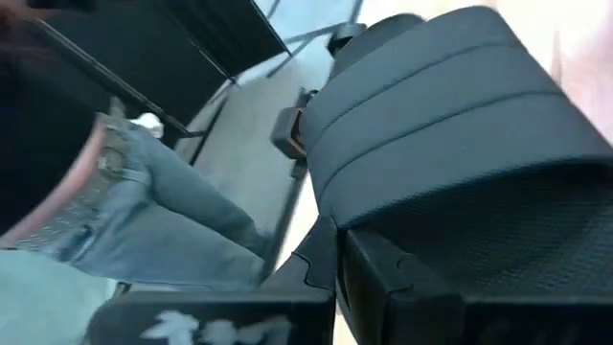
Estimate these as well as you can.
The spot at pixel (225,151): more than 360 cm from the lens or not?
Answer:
No
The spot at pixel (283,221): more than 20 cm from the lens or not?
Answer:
Yes
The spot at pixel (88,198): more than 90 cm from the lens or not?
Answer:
No
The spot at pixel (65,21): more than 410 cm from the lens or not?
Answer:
No
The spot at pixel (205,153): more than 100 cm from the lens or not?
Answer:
Yes
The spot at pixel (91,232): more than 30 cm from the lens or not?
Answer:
Yes
